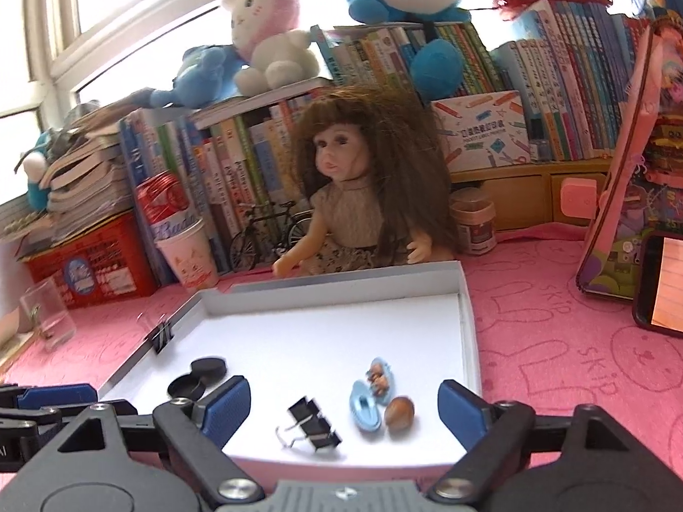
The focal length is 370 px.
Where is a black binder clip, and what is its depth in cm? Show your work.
Position in the image: (317, 431)
Endpoints: (288, 408), (317, 450)
Apparent span = sqrt((317 - 288)^2 + (450 - 408)^2) = 51 px
Physical span ≈ 3.2 cm
Distance from the camera = focal length * physical span / apparent span = 370 * 3.2 / 51 = 23.2 cm
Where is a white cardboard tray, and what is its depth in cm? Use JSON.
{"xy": [303, 336], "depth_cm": 34.9}
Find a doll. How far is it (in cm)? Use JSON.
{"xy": [370, 165], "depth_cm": 38.0}
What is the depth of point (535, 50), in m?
0.357
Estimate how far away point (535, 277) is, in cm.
35.0
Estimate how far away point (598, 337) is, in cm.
24.7
